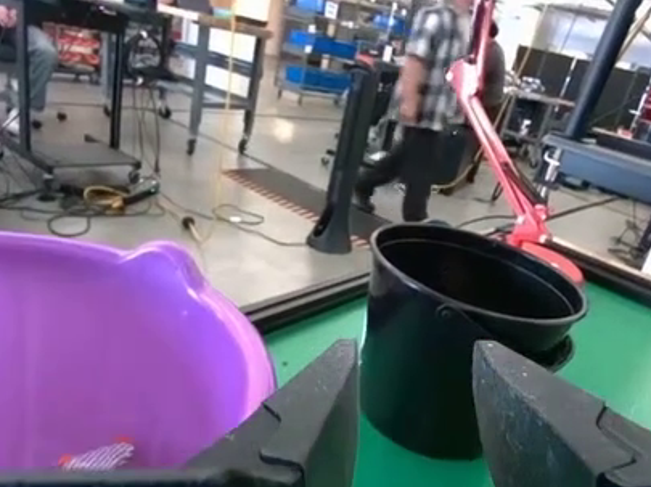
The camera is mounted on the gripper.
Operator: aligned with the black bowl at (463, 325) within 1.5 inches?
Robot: No
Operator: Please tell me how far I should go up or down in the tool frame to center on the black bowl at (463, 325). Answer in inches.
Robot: 2.6 inches down
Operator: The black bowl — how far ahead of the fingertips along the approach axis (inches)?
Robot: Approx. 6.1 inches
